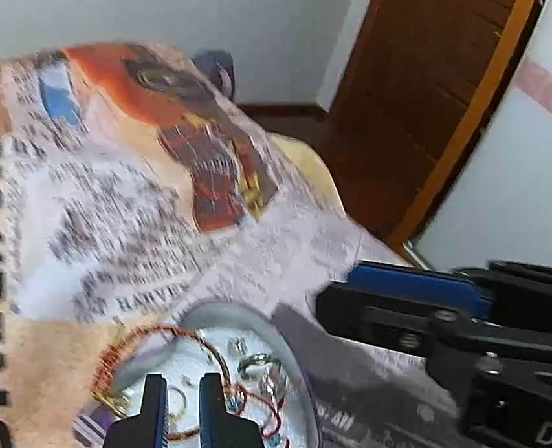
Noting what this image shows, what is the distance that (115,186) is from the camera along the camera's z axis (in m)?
0.289

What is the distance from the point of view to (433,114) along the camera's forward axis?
1754 millimetres

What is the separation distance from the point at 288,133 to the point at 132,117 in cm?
155.2

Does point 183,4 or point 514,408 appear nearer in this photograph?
point 514,408

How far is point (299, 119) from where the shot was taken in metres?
2.196

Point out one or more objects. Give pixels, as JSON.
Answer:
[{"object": "small ring", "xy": [255, 361]}]

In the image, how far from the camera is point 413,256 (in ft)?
4.345

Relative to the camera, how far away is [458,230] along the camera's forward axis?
1202mm

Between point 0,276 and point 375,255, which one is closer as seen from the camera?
point 0,276

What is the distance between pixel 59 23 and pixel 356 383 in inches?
52.80

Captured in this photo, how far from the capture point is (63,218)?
0.753 ft

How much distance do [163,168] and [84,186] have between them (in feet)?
0.318

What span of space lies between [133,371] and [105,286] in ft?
0.235

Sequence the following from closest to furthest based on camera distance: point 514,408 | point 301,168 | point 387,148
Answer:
point 514,408 → point 301,168 → point 387,148

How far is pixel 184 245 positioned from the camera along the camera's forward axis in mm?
288

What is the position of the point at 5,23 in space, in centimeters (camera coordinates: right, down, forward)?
(-77.4, -67.4, 91.3)

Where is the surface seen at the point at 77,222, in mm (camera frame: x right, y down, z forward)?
(-126, -4, 233)

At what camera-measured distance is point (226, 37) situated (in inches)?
61.44
